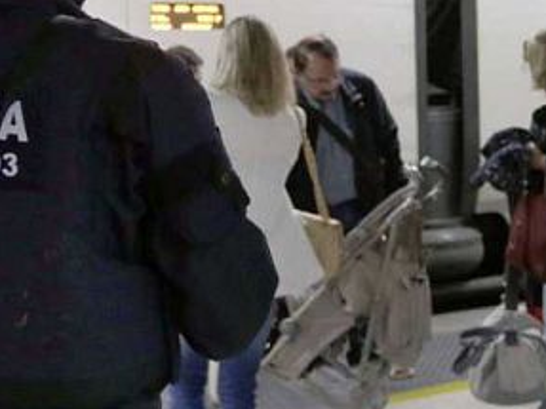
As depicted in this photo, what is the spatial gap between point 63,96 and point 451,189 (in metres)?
5.24

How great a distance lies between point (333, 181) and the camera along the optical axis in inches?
200

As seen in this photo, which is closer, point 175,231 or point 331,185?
point 175,231

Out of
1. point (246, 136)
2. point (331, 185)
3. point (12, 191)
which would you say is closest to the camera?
point (12, 191)

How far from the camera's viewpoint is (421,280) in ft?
14.3

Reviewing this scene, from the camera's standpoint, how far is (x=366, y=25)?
6.38 metres

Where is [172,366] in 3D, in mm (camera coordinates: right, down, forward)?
(-144, 234, 1879)

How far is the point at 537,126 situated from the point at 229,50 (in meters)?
1.36

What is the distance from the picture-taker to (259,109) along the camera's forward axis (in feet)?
12.8

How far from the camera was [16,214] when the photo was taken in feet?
5.68

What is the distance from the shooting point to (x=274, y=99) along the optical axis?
3916mm

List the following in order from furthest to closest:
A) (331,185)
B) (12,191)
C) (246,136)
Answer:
(331,185) > (246,136) > (12,191)

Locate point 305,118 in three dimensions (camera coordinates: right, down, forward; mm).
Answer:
(116, -307, 4515)

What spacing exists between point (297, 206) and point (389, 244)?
0.77 meters

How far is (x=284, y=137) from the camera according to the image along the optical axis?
3.93 meters

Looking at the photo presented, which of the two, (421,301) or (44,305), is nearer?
(44,305)

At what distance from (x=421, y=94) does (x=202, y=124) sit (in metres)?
4.83

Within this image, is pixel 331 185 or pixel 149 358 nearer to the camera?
pixel 149 358

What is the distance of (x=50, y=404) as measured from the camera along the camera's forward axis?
1.77m

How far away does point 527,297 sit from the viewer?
505cm

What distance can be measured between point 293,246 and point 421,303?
0.60m

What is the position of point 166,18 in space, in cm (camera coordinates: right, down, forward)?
(-50, -88, 594)

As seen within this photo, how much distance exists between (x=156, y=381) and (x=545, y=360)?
2.90 m
